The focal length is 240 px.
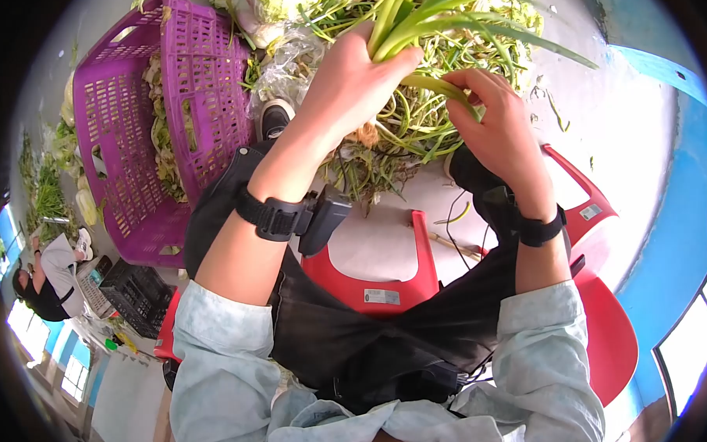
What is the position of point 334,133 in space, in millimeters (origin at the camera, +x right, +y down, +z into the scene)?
(-15, -67, 175)

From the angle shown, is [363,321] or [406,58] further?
[363,321]

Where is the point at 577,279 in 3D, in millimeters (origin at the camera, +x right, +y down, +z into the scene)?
(643, 163, 446)

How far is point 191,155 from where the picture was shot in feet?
1.22

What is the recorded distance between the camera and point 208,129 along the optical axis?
430 millimetres

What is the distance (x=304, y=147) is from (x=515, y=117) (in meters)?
0.19

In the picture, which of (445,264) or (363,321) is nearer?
(363,321)

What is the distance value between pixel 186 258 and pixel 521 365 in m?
0.43

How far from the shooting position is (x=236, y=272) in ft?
0.62

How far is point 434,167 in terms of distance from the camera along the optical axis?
0.76 metres

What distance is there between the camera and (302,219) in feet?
0.72

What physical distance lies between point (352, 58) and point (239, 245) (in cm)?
17.7

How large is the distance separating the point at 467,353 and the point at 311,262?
16.72 inches

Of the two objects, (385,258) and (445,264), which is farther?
(385,258)

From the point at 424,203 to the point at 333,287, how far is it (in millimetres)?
488

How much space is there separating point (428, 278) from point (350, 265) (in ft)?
1.42

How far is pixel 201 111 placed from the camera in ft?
1.27

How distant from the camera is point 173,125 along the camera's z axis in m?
0.30

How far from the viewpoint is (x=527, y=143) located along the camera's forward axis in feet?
0.58

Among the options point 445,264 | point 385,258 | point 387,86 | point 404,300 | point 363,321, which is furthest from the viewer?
point 385,258

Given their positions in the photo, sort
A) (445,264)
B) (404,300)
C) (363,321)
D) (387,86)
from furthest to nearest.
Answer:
(445,264), (404,300), (363,321), (387,86)

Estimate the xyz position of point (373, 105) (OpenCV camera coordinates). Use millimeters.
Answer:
(15, -91, 174)

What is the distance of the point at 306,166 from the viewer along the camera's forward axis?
0.18 m
